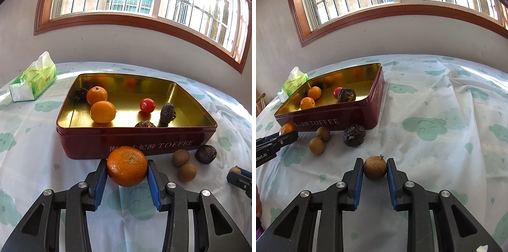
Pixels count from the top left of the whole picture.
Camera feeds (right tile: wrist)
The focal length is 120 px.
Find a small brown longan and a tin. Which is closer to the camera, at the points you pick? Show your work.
Small brown longan: pixel (374, 167), depth ≈ 10.8 cm
Tin: pixel (373, 104), depth ≈ 16.8 cm
Comparison: 10.8 < 16.8
Answer: small brown longan
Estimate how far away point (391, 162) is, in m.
0.11
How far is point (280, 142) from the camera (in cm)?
14.2
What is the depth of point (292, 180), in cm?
14.1
